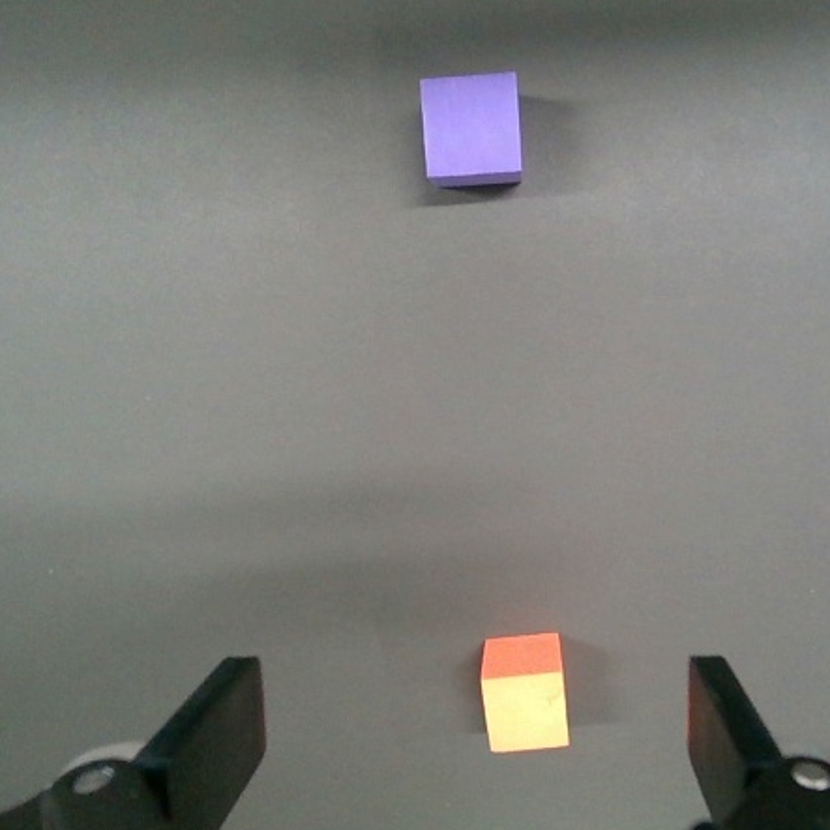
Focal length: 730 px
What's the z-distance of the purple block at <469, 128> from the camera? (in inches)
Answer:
Somewhere near 18.2 in.
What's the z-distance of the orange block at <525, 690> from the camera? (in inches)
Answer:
Somewhere near 21.4 in.
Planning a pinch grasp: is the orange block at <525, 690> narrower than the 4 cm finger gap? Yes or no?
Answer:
No
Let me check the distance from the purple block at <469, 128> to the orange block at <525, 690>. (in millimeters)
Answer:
About 399 mm.
